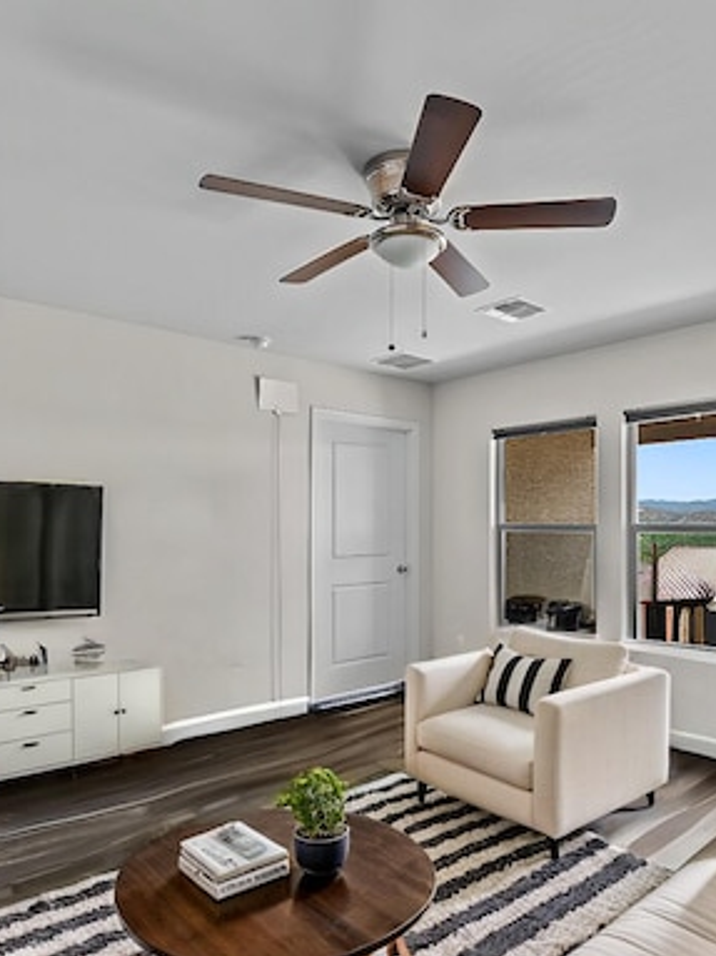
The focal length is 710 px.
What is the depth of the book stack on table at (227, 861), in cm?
188.9
